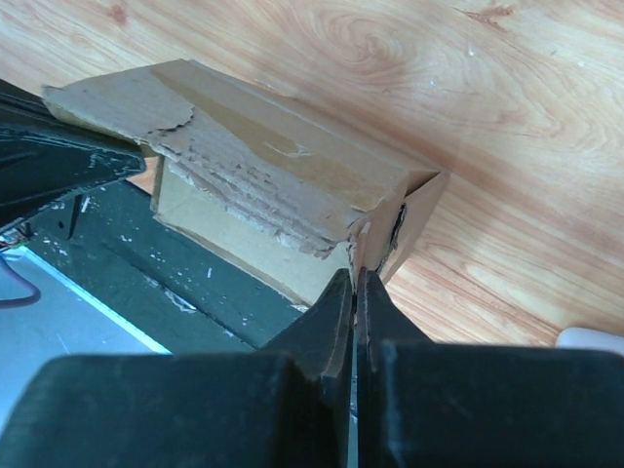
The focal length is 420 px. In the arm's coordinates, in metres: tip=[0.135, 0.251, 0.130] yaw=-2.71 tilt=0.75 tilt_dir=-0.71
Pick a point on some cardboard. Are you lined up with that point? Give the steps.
Cardboard: at (299, 199)
Going straight down, the gripper lands at: (416, 222)
Gap right in the picture ≈ 0.000 m
Gap up in the picture ≈ 0.033 m
Picture right, in the arm's axes = (cos(yaw), sin(yaw)) = (cos(-2.71), sin(-2.71)) = (-0.908, -0.418)
Picture up, in the arm's axes = (-sin(yaw), cos(yaw)) = (0.418, -0.908)
Move = gap right · picture right + gap up · picture up = 0.000 · (-0.908, -0.418) + 0.033 · (0.418, -0.908) = (0.014, -0.030) m
Target = tip + move = (0.135, 0.251) + (0.014, -0.030) = (0.149, 0.221) m
Length of the move = √(0.014² + (-0.030)²) = 0.033 m
Lined up (within 0.02 m)? 0.033 ≥ 0.02, so no
